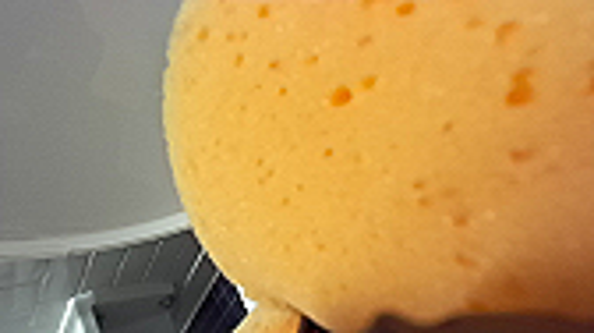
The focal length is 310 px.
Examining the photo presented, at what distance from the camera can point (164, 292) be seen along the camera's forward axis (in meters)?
0.884

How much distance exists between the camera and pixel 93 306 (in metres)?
0.735

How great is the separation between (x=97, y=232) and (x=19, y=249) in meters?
0.059

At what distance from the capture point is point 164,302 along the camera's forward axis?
91.5 cm

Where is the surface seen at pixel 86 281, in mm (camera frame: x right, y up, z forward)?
(-477, -265, 725)

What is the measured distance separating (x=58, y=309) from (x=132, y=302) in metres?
0.162

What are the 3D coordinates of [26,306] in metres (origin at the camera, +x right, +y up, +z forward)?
(-0.567, -0.296, 0.663)

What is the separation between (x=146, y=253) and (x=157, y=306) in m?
0.216

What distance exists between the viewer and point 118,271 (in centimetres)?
76.9

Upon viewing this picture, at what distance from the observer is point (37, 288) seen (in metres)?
0.652

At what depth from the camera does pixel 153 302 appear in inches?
34.68

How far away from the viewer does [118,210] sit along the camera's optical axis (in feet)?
1.030

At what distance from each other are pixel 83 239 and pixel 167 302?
734 millimetres

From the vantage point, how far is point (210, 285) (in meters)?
1.058

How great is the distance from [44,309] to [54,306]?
0.064ft

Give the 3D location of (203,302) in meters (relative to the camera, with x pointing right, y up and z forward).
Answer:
(-0.298, -0.466, 1.077)

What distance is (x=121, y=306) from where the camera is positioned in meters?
0.803
